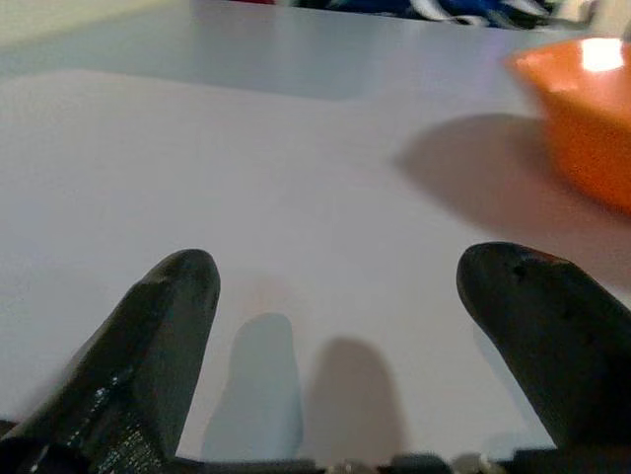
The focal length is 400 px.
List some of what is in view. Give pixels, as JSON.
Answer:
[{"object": "bowl", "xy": [582, 110]}]

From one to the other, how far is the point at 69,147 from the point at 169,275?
0.643 ft

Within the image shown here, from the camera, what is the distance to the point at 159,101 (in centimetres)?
29.1

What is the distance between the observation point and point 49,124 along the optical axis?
25.2cm

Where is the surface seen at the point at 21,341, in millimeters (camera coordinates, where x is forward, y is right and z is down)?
(124, -91, 33)

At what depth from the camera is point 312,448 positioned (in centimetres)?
10.6

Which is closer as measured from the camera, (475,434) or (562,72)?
(475,434)

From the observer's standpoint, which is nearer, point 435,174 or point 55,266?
point 55,266

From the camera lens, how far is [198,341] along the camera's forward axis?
0.290 ft

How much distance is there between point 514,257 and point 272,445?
7.8cm

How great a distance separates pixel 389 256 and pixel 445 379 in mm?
58

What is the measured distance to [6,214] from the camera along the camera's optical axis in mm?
175

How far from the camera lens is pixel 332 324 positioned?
0.139 meters

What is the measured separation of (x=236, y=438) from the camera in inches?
4.21

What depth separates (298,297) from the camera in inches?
5.80

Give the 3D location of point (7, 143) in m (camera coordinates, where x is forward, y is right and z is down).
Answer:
(0.230, -0.178, -0.053)

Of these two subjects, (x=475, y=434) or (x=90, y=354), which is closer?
(x=90, y=354)
